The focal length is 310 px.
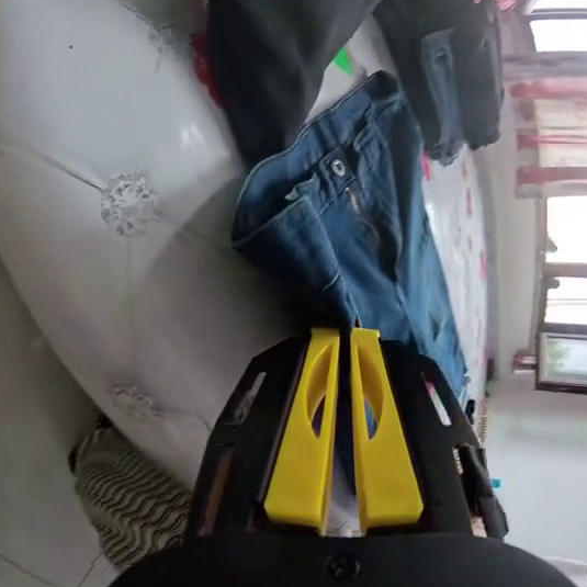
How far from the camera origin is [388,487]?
0.06 meters

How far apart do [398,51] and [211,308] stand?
0.54m

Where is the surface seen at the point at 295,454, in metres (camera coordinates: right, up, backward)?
(-0.001, -0.039, -0.069)

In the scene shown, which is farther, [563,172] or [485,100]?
[563,172]

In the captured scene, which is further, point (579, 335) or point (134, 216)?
point (579, 335)

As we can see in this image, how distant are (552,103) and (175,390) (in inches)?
73.68

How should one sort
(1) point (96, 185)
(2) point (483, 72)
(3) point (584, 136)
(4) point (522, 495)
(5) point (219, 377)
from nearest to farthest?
(1) point (96, 185) → (5) point (219, 377) → (2) point (483, 72) → (3) point (584, 136) → (4) point (522, 495)

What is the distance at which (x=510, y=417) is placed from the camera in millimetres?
1859

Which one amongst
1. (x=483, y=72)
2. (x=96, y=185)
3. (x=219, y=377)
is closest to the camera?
(x=96, y=185)

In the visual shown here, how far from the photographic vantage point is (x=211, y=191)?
17.1 cm

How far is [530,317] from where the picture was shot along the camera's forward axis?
5.685 ft

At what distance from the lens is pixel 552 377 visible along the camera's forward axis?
159.6cm

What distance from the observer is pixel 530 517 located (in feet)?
4.01

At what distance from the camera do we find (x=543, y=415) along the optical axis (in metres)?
1.69

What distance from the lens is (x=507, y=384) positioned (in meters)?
2.08

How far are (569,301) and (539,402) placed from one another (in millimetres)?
833

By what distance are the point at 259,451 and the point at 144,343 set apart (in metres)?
0.10

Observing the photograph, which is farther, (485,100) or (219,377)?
(485,100)

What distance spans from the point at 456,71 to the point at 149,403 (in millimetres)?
574

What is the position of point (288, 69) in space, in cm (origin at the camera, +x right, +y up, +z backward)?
(-0.8, 13.2, -15.9)

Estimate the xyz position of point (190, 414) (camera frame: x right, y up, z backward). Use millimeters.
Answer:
(-59, -65, -160)

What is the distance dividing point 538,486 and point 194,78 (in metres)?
2.46

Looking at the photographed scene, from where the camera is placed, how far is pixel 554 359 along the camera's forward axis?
1.77 meters
